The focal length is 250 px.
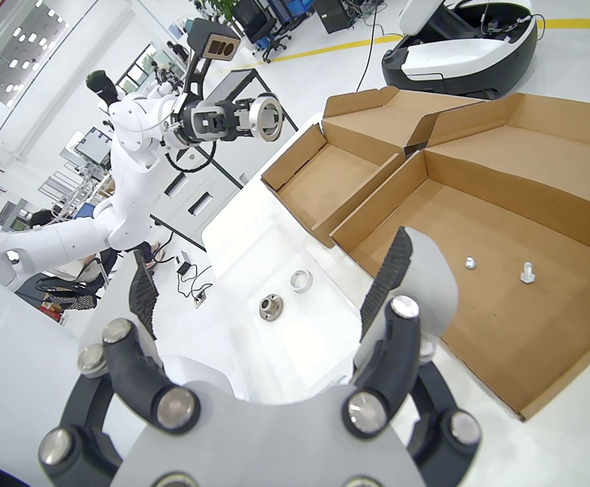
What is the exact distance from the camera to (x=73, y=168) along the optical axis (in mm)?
4872

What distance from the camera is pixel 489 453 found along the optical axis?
10.11 inches

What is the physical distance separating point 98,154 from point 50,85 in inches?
65.06

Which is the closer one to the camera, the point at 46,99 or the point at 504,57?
the point at 504,57

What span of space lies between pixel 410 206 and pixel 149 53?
642.7 centimetres

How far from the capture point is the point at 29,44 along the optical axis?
3924 mm

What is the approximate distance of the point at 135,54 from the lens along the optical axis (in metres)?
4.634

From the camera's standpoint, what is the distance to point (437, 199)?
17.44 inches

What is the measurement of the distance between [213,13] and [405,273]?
570.6 cm

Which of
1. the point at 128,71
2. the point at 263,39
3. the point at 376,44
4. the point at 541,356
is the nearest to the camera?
the point at 541,356

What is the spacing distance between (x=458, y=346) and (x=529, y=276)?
0.400 feet

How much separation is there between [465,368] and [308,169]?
0.562 metres

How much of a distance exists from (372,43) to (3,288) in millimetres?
3236

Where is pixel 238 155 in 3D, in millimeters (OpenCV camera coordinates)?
(-237, -351, 996)

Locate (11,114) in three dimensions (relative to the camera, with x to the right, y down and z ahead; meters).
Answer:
(-5.706, -2.597, 4.224)

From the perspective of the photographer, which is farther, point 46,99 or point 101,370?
point 46,99

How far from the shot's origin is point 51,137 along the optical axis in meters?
4.658

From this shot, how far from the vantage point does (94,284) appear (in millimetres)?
2218

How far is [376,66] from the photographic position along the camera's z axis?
87.43 inches

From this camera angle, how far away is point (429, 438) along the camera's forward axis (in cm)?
6.6

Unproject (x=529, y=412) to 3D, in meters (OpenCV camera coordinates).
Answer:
(0.234, 0.168, 0.246)

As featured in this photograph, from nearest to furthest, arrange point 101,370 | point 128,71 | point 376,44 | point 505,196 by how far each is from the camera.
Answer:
point 101,370 → point 505,196 → point 376,44 → point 128,71

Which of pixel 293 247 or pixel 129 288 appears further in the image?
pixel 293 247
